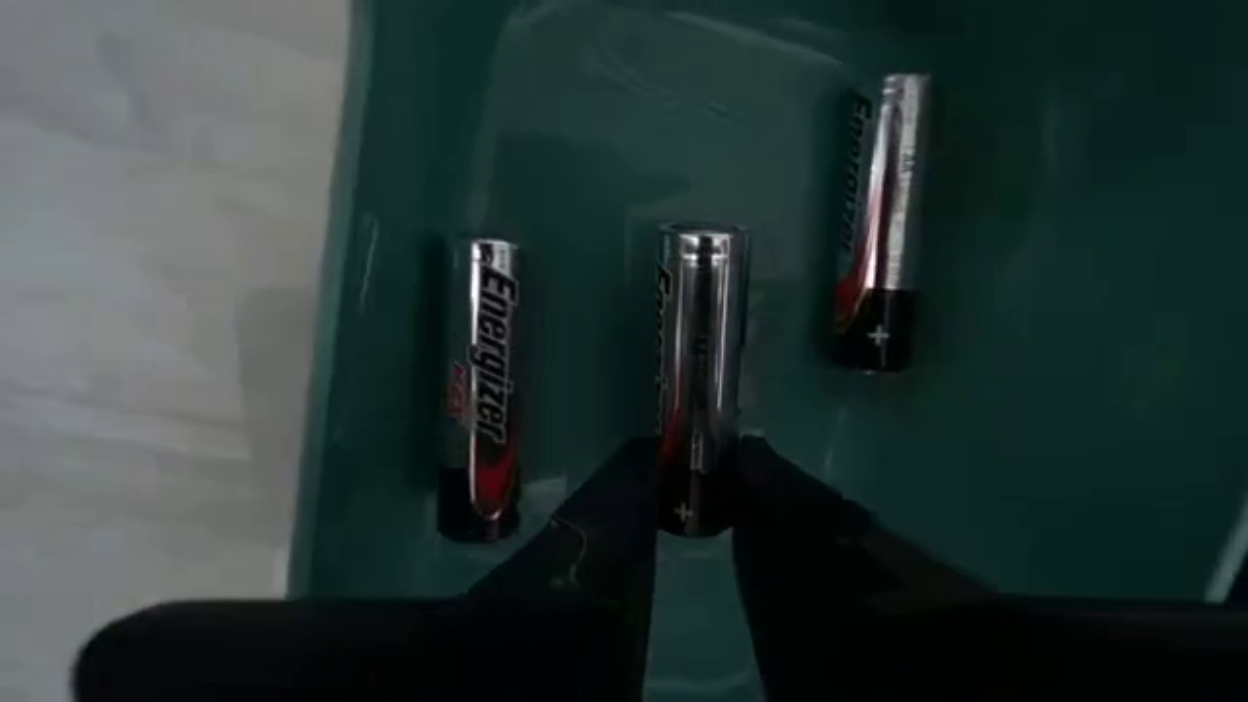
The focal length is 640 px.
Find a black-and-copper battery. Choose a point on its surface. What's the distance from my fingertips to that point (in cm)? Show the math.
Where the fingertips would meet: pixel (690, 462), depth ≈ 10.9 cm
Black-and-copper battery: pixel (878, 299), depth ≈ 11.0 cm
Forward = object depth - fingertip depth = 11.0 - 10.9 = 0.1 cm
Right of the fingertips ≈ 3.3 cm
Down from the fingertips ≈ -2.8 cm
Straight-line distance = √(forward² + right² + down²) = √(0.1² + 3.3² + (-2.8)²) = 4.3 cm
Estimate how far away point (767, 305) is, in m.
0.117
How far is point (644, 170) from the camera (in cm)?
10.8
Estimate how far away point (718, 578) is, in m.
0.130
